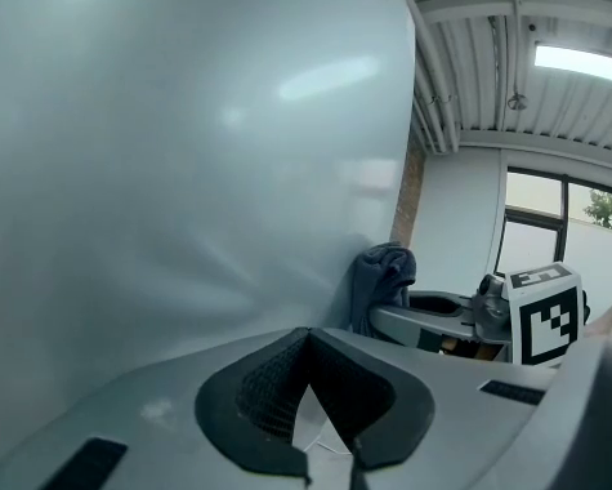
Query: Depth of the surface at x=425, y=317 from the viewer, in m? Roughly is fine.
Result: 0.16 meters.
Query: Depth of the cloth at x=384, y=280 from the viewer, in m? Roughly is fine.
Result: 0.18 meters.
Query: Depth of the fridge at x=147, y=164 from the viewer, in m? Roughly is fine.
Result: 0.05 meters.
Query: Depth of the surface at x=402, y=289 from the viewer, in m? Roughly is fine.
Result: 0.19 meters.
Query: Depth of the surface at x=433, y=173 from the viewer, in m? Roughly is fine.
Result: 2.39 meters.
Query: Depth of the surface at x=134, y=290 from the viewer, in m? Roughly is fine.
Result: 0.06 meters.
